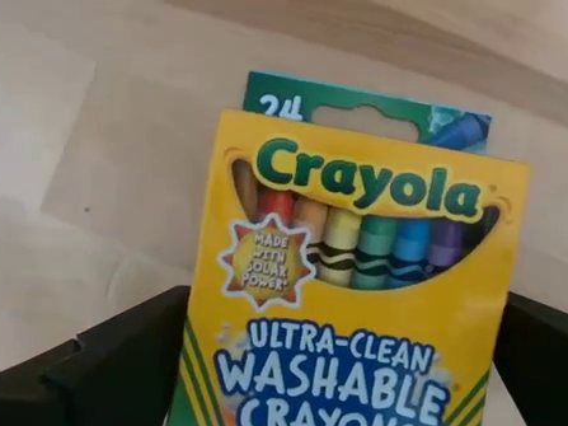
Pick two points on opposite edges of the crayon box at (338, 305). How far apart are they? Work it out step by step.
Physical size ≈ 6.3 cm
Endpoints: (194, 282), (496, 332)
Size in the image = √((496 − 194)² + (332 − 282)²) = 306 px
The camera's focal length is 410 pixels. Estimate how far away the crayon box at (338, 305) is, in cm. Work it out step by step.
Distance = focal length × physical size / size in the image = 410 × 6.3 / 306 = 8.4 cm
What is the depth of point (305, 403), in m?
0.083
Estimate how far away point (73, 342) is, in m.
0.073
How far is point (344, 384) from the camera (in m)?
0.083
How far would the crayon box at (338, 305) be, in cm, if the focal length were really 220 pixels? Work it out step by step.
Distance = focal length × physical size / size in the image = 220 × 6.3 / 306 = 4.5 cm
